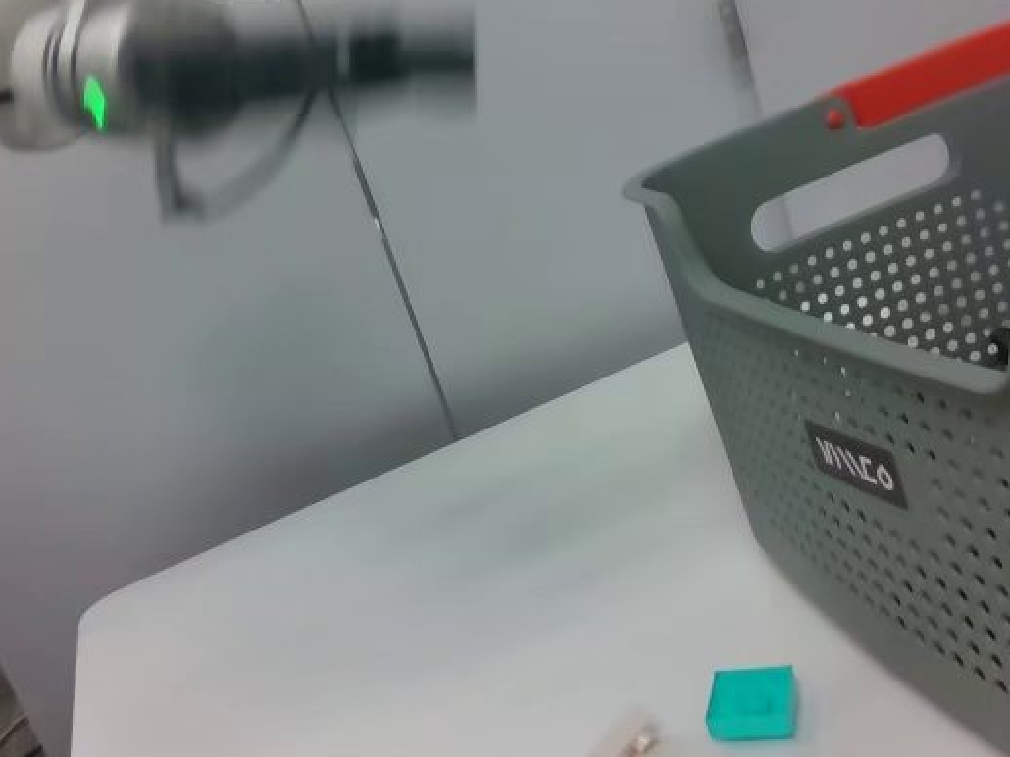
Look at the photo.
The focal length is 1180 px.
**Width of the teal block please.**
3.5 centimeters.

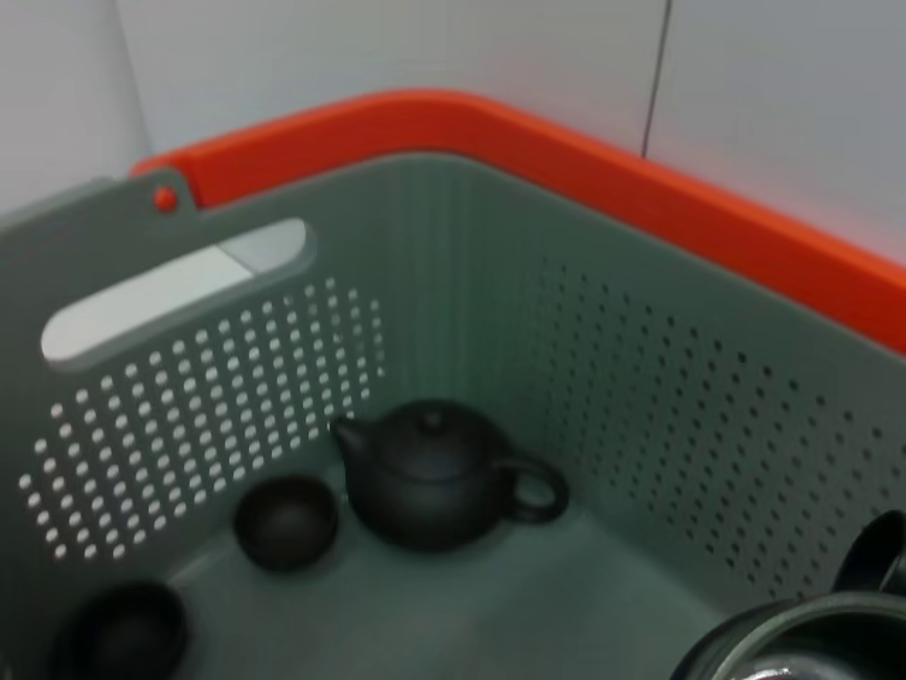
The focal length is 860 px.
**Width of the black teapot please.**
8.5 centimeters.

